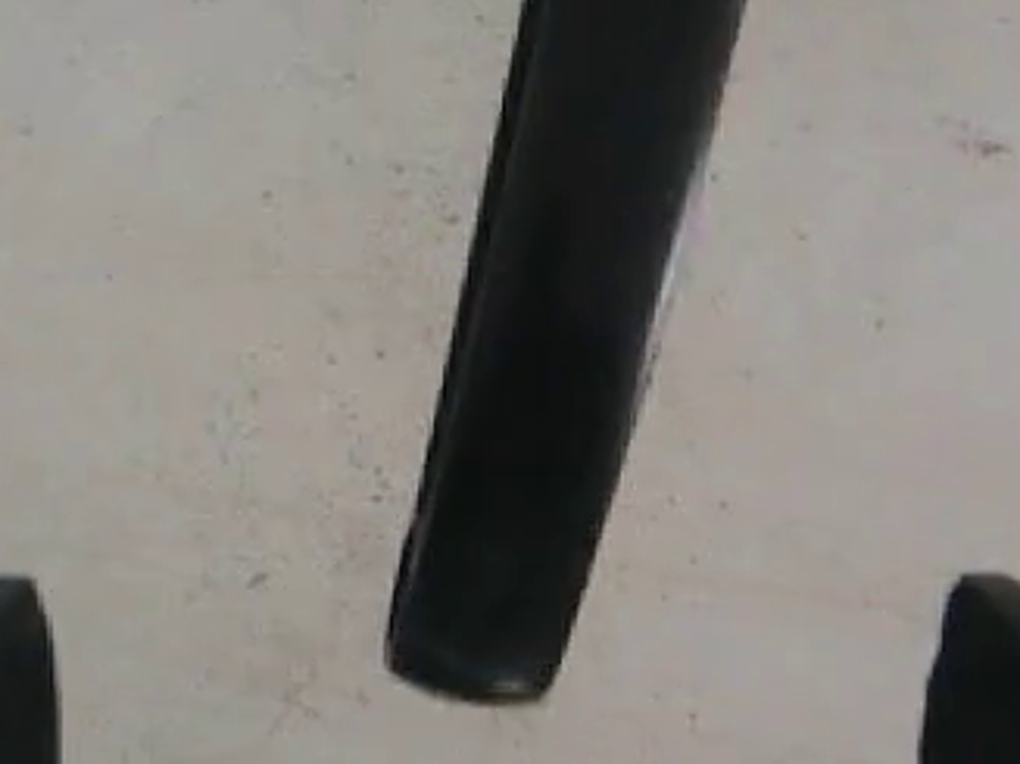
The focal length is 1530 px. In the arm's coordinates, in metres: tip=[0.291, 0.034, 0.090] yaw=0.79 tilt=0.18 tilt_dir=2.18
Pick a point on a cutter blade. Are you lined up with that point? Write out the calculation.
Cutter blade: pixel (609, 151)
Going straight down, the gripper lands at: (470, 375)
Error right in the image ≈ 0.006 m
Error up in the image ≈ 0.044 m
Image right, in the arm's axes = (cos(yaw), sin(yaw)) = (cos(0.79), sin(0.79)) = (0.704, 0.710)
Image up, in the arm's axes = (-sin(yaw), cos(yaw)) = (-0.710, 0.704)
Move = error right · image right + error up · image up = 0.006 · (0.704, 0.710) + 0.044 · (-0.710, 0.704) = (-0.027, 0.035) m
Goal = tip + move = (0.291, 0.034) + (-0.027, 0.035) = (0.264, 0.069) m
Distance to move = √((-0.027)² + 0.035²) = 0.044 m
Lined up (within 0.02 m)? 0.044 ≥ 0.02, so no
